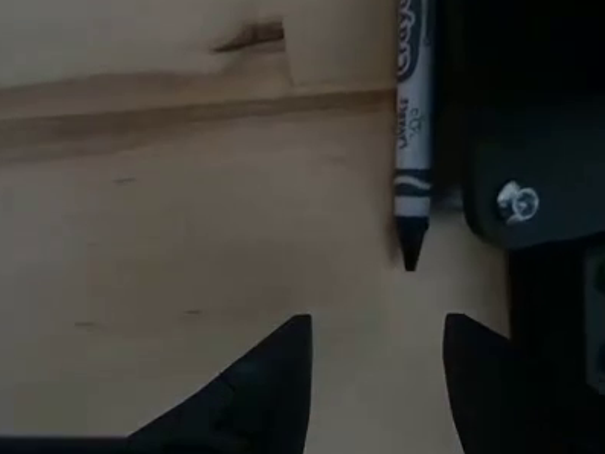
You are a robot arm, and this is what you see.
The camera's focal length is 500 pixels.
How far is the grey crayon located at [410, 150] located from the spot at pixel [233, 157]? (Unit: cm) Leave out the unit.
4

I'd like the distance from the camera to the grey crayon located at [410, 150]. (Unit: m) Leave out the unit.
0.11

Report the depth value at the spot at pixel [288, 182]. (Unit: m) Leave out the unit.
0.10

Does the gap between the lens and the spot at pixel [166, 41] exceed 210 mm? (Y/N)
N

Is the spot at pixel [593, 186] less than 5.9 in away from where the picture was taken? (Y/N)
Y

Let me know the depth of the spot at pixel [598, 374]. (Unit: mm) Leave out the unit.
102

